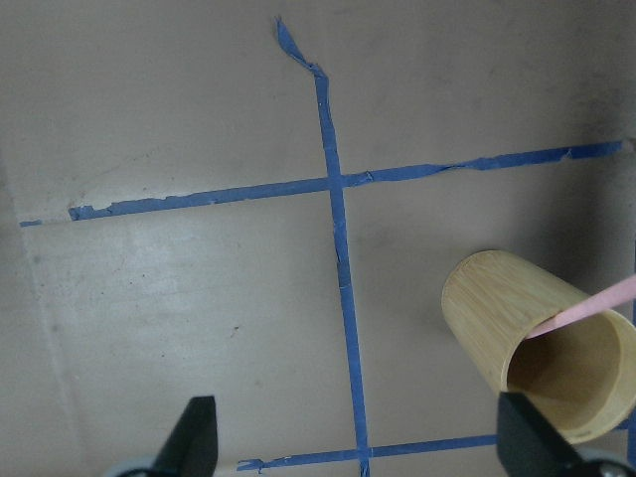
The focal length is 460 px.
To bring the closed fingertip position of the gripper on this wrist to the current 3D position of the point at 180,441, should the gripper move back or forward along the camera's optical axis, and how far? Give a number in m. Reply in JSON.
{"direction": "back", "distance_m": 0.044}

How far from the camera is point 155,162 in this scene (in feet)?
1.145

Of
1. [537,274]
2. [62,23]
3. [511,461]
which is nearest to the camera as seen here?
[511,461]

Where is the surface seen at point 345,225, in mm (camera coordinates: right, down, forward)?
(17, -8, 359)

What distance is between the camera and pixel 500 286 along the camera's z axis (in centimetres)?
29.3

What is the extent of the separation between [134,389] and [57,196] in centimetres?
17.1

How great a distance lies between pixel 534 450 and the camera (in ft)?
0.395

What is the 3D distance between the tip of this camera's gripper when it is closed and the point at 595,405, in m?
0.187

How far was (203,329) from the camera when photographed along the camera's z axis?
0.378 m

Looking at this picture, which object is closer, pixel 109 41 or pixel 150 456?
pixel 109 41

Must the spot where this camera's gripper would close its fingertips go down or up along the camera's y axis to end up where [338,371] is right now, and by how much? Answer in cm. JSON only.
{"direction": "down", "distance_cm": 5.4}

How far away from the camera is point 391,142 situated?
0.346 metres

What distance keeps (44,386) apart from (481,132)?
0.414 metres

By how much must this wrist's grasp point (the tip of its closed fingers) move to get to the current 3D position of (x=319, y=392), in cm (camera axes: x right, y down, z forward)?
(-1.5, 7.3, 23.0)

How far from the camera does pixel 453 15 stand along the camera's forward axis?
327 mm

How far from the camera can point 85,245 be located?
36.3 cm

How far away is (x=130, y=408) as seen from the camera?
0.394 m

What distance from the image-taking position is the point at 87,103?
0.340 m

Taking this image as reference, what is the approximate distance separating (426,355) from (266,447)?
0.161 metres

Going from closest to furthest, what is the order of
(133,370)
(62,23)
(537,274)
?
(537,274), (62,23), (133,370)

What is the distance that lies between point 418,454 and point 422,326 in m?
0.121

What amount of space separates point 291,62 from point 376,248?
15.4 cm

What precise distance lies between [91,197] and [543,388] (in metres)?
0.354

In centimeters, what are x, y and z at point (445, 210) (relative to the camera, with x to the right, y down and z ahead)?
(9.4, -2.0, 35.6)

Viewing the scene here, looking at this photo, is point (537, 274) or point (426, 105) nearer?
point (537, 274)

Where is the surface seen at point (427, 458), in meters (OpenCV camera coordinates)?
(0.091, 0.196, 0.403)

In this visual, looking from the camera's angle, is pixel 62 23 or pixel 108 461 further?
pixel 108 461
